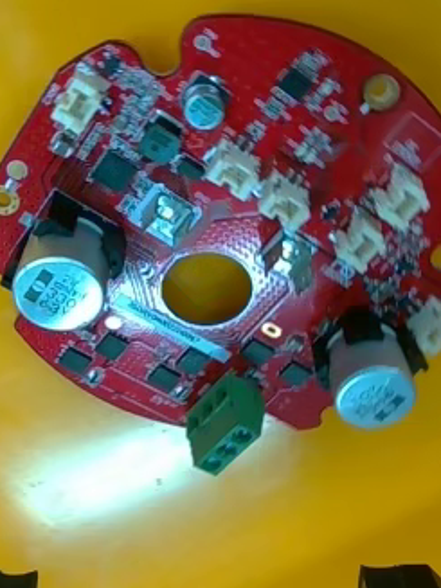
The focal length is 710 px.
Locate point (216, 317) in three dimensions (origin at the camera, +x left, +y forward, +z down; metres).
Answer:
(0.001, 0.149, 0.005)

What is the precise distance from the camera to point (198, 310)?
14.9 centimetres

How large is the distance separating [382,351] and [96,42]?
0.078 metres

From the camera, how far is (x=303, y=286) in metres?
0.140

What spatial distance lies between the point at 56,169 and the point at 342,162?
0.051m

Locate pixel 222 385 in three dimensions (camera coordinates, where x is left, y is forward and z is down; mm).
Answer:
(0, 154, 20)

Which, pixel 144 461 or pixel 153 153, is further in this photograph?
pixel 144 461

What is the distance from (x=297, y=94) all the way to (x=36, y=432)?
0.313ft

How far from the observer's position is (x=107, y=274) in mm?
125

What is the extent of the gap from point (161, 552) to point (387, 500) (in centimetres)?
6.0

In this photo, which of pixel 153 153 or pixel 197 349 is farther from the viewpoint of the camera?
pixel 197 349

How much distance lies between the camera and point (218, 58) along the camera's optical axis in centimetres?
11.4

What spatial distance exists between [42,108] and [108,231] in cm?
2.5

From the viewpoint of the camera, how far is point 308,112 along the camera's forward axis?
12.0 centimetres

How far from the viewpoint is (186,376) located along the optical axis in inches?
6.08

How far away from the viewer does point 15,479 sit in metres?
0.167

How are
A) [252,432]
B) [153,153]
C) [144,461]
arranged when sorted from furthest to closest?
[144,461]
[252,432]
[153,153]

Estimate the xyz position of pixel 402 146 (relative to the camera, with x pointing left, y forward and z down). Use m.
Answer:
(-0.032, 0.125, -0.026)

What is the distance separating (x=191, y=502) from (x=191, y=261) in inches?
2.66

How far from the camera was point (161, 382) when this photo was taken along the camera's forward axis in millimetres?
154

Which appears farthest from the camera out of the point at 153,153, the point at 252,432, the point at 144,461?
the point at 144,461

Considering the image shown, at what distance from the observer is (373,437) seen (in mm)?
175
